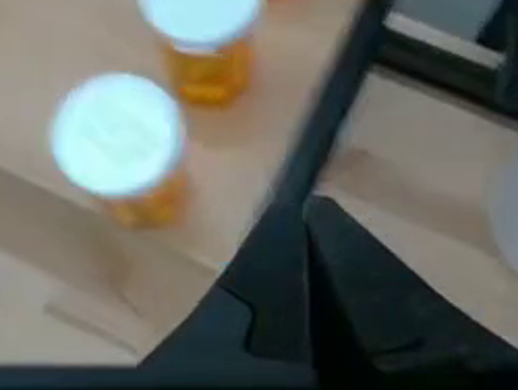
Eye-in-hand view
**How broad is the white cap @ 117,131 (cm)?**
4.6 cm

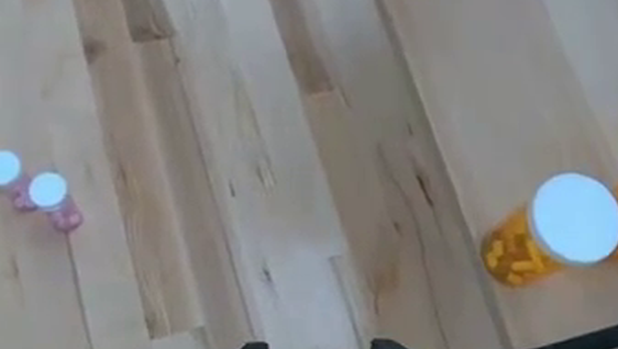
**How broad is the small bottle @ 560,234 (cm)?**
3.7 cm

